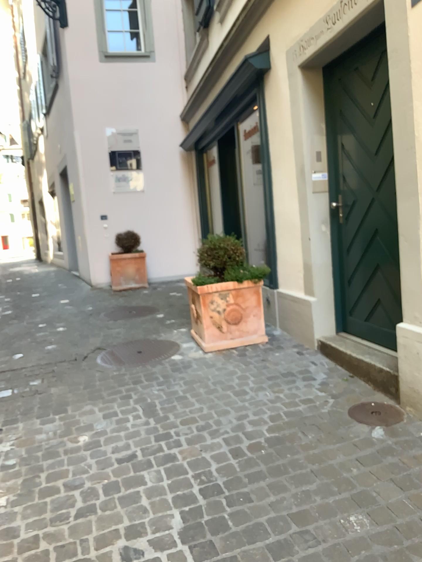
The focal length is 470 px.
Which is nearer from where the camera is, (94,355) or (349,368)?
(349,368)

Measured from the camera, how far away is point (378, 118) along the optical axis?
2.83 m

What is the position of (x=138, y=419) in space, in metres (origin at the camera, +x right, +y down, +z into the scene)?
(-0.43, 0.83, 2.80)

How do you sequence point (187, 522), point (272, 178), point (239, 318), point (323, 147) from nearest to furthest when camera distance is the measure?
point (187, 522), point (323, 147), point (239, 318), point (272, 178)

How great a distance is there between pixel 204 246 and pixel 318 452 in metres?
2.17

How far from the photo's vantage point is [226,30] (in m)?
4.67

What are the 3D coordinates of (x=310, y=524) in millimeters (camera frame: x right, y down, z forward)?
(380, 953, 1839)

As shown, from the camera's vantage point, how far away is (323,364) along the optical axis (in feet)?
11.2

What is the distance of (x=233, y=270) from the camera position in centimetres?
393

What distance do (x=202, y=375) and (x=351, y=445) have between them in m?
1.33

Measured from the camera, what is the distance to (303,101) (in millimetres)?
3570

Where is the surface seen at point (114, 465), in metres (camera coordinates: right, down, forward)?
(-0.48, 0.92, 2.33)

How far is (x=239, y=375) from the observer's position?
11.0ft

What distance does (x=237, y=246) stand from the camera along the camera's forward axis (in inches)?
157

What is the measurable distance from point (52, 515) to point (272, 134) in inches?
128

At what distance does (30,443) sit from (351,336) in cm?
232

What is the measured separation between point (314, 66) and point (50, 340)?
3324 millimetres

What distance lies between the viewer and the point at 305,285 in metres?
3.69

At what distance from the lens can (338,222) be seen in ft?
12.2

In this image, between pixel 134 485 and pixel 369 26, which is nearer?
pixel 134 485

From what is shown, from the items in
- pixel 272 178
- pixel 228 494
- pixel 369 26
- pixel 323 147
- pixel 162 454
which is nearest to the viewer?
pixel 228 494

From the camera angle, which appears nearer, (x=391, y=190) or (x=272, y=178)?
(x=391, y=190)

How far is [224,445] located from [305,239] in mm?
1794
